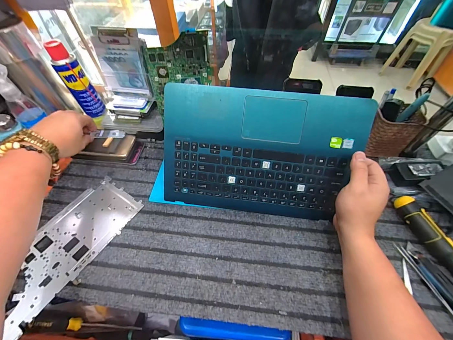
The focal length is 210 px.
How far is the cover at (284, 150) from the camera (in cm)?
37.9
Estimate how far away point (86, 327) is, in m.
0.417
